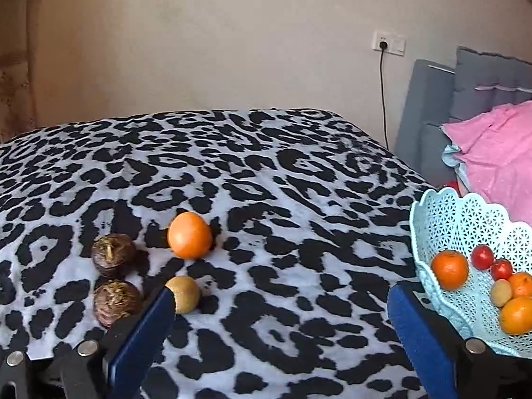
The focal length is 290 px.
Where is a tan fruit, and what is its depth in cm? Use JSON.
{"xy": [185, 294], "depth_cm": 18.8}
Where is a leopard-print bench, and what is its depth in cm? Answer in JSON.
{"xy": [265, 188], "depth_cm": 32.6}
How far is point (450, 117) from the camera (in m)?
1.190
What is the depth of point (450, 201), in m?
0.286
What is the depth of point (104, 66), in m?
0.870
